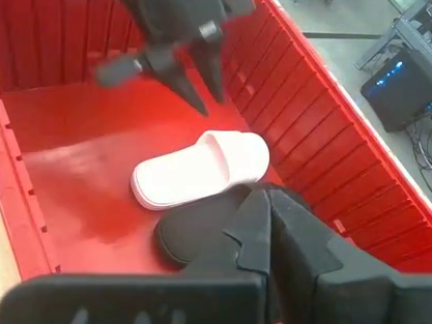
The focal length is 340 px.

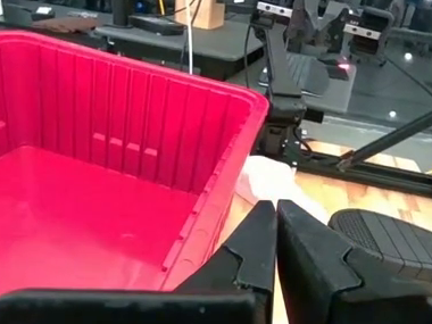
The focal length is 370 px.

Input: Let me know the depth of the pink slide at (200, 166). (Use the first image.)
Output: about 534 mm
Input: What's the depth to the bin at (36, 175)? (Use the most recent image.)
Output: about 617 mm
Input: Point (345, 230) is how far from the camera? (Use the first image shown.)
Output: about 531 mm
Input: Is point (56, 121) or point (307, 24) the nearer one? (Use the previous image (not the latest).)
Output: point (56, 121)
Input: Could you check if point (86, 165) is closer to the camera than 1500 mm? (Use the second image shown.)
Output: yes
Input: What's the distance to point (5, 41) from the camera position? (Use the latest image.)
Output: about 576 mm
